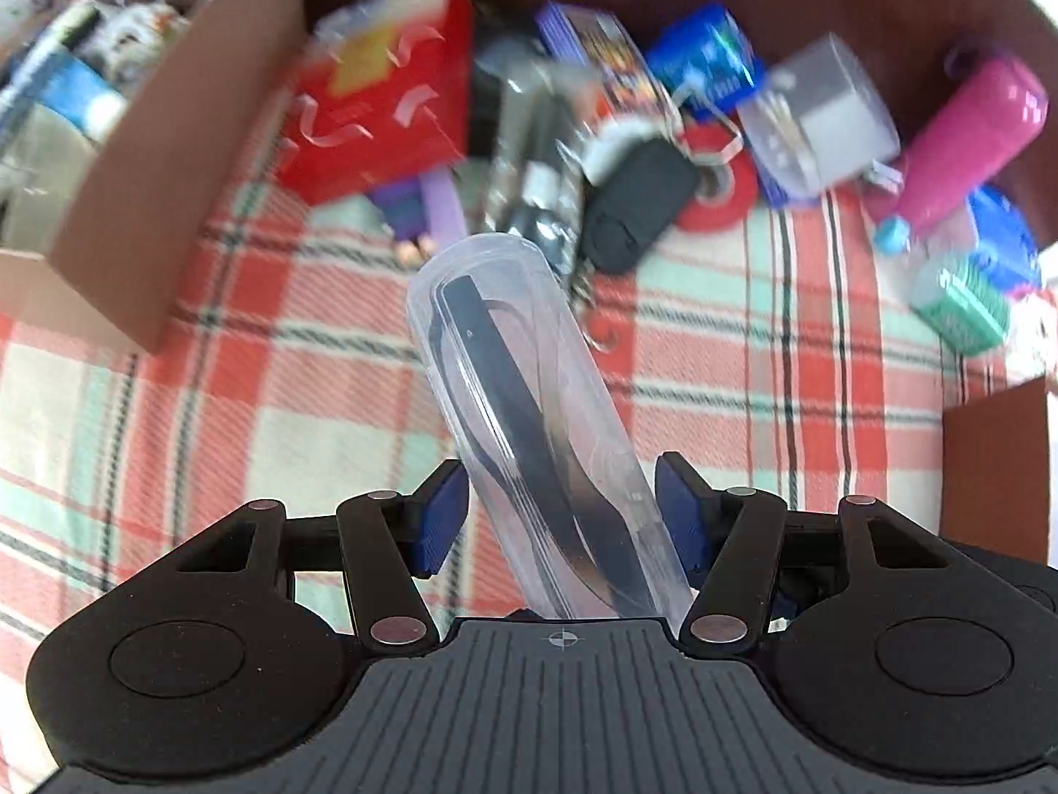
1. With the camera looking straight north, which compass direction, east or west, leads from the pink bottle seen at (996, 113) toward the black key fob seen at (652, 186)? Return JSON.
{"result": "west"}
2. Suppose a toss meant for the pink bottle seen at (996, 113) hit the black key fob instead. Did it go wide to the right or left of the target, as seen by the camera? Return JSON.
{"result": "left"}
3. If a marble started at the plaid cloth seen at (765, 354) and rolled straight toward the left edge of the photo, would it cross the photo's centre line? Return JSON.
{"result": "yes"}
